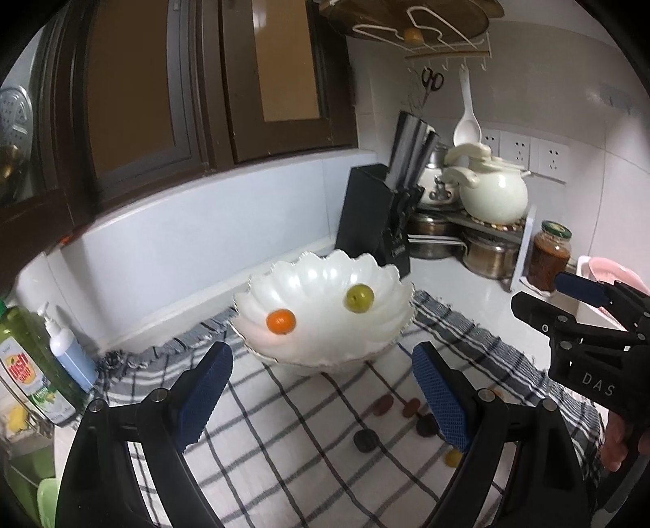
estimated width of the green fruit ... 47mm
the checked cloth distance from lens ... 226mm
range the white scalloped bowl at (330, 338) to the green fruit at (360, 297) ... 82mm
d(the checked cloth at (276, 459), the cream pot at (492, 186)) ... 545mm
